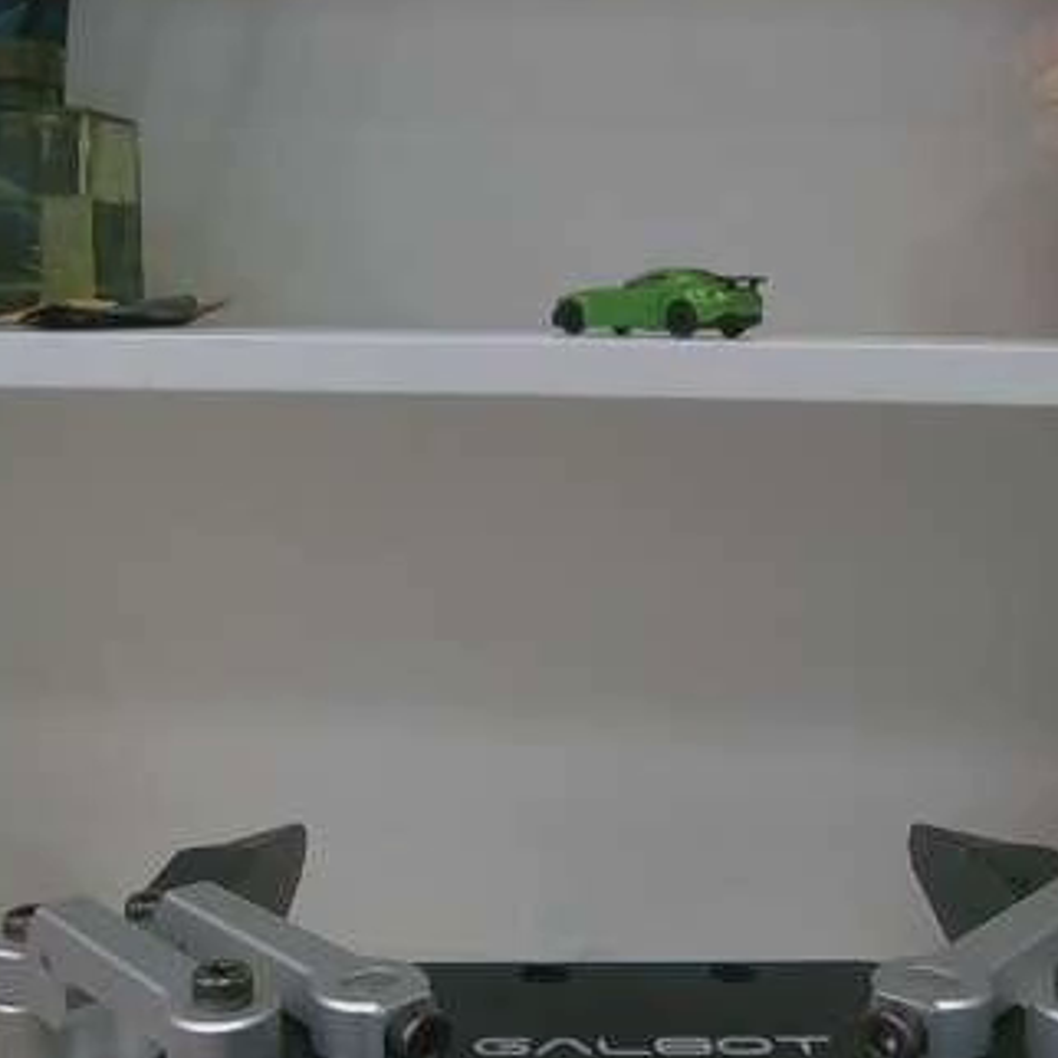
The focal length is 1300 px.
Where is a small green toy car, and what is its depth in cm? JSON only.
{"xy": [681, 303], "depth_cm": 46.1}
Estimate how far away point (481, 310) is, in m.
0.65
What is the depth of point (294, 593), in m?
0.69
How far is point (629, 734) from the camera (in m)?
0.69
